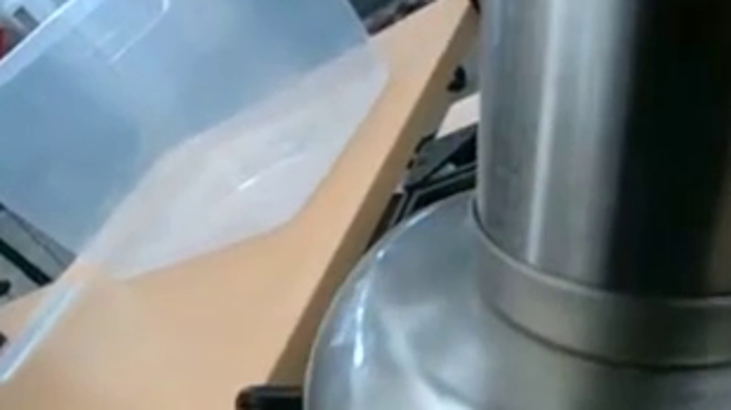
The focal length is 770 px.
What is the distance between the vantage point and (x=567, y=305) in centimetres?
5.9

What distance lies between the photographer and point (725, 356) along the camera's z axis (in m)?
0.06

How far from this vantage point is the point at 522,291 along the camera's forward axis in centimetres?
6.1

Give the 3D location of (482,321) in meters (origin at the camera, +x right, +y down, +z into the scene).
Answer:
(0.010, 0.010, 0.063)

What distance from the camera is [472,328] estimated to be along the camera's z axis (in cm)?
6.3

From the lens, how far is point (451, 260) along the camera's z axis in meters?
0.07

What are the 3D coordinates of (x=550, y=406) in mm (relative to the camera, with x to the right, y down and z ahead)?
(14, 16, 57)

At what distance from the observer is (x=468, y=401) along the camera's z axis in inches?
2.35

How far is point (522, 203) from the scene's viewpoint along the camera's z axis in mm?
60

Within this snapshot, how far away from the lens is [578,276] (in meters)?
0.06

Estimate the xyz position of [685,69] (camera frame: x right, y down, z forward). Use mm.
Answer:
(21, -9, 50)

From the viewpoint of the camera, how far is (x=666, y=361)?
0.185 feet
